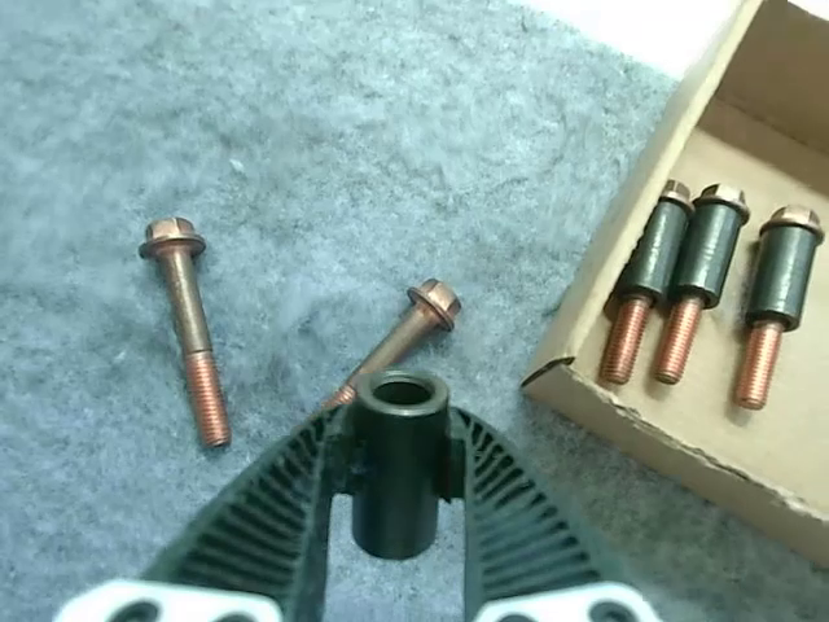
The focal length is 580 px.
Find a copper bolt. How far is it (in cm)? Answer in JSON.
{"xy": [635, 310], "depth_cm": 19.9}
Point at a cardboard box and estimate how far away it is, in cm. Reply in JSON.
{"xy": [744, 123], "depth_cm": 23.8}
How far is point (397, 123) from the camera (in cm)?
22.5
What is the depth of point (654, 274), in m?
0.197
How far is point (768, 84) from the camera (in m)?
0.224
